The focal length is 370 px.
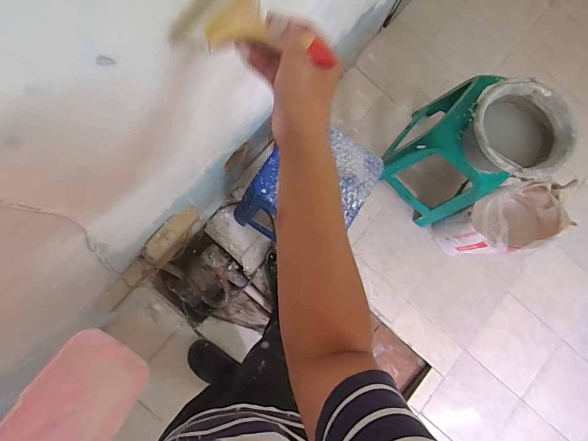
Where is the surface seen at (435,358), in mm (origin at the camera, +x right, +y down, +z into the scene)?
(546, 533, 1454)

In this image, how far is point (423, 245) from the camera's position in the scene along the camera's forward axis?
4.795ft

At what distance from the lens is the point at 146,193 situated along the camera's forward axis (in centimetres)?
72.6

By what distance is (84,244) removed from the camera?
2.089 ft

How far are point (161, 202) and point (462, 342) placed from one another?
1.248m

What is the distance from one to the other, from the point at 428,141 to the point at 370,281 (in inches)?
24.47

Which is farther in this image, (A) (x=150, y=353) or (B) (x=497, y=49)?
(B) (x=497, y=49)

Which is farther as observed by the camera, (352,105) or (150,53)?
(352,105)

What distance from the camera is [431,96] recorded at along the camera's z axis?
1.437 m

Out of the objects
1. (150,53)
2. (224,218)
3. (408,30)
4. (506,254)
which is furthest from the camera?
(408,30)

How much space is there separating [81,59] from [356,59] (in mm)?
1278

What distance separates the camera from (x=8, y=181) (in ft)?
1.222

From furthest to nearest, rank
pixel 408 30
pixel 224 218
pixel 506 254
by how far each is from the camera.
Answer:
pixel 408 30
pixel 224 218
pixel 506 254

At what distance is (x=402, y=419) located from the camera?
294 millimetres

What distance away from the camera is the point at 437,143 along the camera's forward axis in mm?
1064

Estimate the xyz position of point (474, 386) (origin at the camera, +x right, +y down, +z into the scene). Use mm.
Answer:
(696, 640, 1450)

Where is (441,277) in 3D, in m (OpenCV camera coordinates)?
(0.572, 0.220, 1.458)

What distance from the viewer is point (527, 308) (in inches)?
57.74

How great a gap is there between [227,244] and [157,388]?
1.746 ft

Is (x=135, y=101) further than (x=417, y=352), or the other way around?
(x=417, y=352)

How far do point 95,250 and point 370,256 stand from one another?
1027 mm

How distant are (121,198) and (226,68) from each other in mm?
280

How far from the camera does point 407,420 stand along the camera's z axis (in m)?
0.293
